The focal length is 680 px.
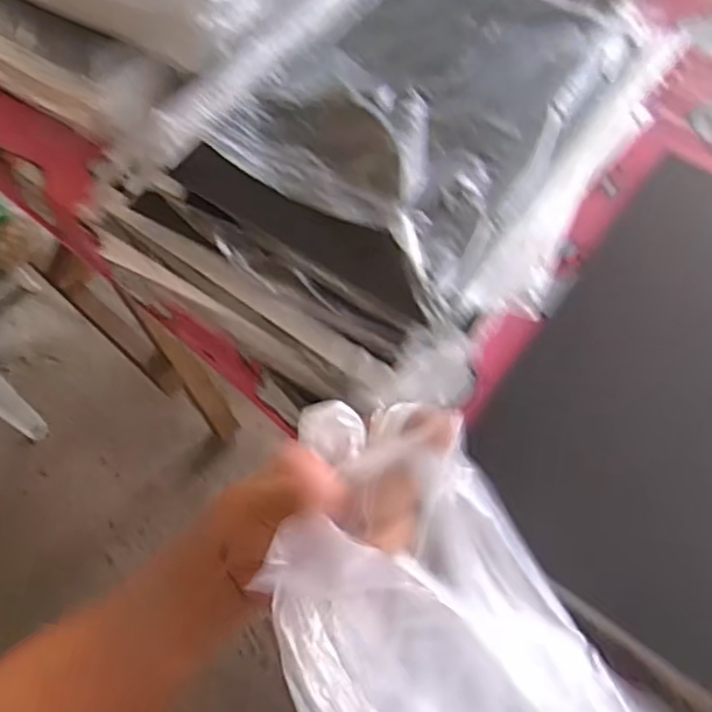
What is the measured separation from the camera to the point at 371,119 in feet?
1.79

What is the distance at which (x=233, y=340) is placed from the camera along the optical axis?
0.52 meters

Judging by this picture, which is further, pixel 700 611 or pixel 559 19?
pixel 559 19

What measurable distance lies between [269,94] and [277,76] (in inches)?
0.95

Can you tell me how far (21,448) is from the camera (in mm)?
1417

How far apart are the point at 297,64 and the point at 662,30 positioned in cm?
34.2

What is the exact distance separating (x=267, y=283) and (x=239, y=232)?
5.0 cm

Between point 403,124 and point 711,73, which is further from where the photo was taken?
point 711,73

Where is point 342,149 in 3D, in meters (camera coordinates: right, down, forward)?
(-0.012, -0.167, 0.544)

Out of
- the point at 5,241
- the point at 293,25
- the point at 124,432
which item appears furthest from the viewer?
the point at 124,432

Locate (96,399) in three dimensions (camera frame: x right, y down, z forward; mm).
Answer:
(-561, 92, 1439)

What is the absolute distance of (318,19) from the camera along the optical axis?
24.03 inches

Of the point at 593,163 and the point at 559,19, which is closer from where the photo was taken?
the point at 593,163

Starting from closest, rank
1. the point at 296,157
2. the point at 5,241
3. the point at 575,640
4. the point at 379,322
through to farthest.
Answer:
the point at 575,640 < the point at 379,322 < the point at 296,157 < the point at 5,241

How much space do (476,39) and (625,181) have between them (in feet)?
0.61

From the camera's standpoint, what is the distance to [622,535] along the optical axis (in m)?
0.58

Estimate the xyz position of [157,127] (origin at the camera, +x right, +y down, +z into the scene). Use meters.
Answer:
(-0.158, -0.183, 0.526)

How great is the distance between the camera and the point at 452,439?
0.30 metres

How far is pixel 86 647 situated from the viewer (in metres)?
0.31

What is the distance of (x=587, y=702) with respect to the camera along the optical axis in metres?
0.32

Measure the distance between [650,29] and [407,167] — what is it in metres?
0.31

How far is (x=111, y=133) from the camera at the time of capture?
0.56 metres

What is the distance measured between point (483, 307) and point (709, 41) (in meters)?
0.47
